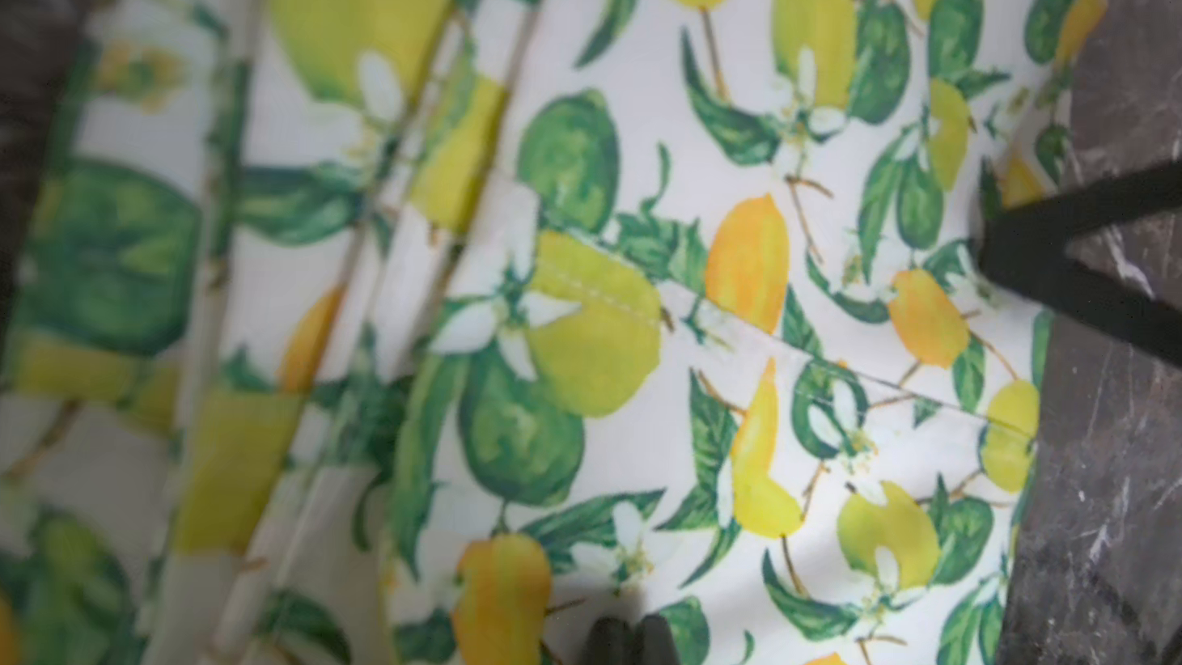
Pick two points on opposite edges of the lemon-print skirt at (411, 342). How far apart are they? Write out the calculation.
Physical size: about 19.8 cm
Endpoints: (6, 342), (1046, 342)
Size in the image = 1046 - 6 = 1040 px
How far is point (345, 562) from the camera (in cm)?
6.6
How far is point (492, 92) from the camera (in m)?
0.068
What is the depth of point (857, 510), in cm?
11.2
